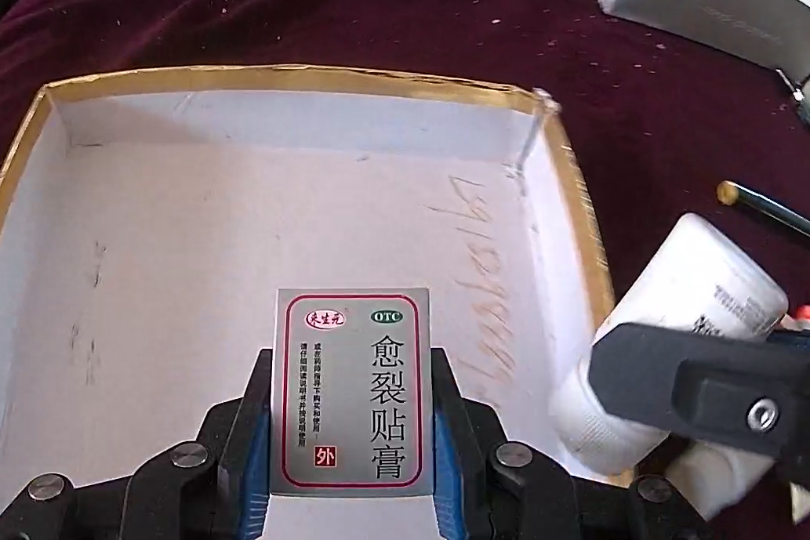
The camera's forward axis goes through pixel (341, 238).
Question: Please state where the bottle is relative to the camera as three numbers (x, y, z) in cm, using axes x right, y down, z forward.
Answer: 6.1, 0.5, 7.0

